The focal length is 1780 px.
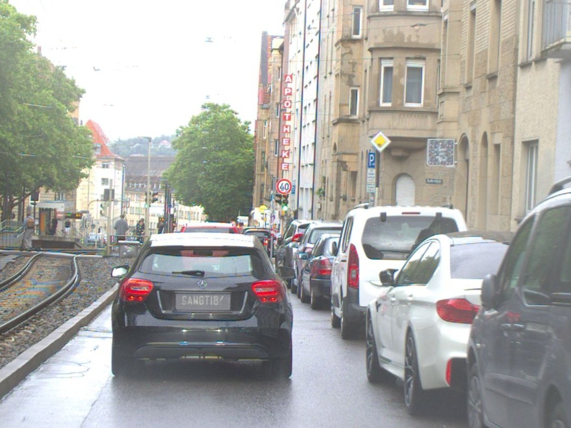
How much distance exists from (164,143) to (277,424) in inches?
2498

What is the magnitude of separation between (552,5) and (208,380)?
2133 cm

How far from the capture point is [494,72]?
43.4m

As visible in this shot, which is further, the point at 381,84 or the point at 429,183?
the point at 381,84

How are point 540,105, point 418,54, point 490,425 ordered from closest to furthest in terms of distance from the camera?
point 490,425
point 540,105
point 418,54

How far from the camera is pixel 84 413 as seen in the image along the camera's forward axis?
45.8 feet

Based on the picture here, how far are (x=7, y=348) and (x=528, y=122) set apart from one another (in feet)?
66.6

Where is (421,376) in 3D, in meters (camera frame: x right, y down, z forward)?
(1.05, 1.24, 13.70)

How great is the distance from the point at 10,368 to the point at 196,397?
2245 millimetres

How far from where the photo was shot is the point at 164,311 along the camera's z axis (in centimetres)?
1650

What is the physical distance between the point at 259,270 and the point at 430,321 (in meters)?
2.81

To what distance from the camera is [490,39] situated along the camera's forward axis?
4550 centimetres

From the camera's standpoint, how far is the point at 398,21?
209 feet

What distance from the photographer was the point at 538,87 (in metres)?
37.4

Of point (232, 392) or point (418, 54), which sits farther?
point (418, 54)

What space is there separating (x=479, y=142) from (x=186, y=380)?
30219 mm

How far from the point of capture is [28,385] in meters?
15.9

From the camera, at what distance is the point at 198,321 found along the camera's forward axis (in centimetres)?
1650

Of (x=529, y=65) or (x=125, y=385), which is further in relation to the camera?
(x=529, y=65)

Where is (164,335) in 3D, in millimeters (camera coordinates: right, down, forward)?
(-1113, 1116, 16354)

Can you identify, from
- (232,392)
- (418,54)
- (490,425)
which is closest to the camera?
(490,425)

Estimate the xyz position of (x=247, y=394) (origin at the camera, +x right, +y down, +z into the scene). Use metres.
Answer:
(-0.34, 1.63, 16.14)

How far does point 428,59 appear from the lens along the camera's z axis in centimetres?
6341
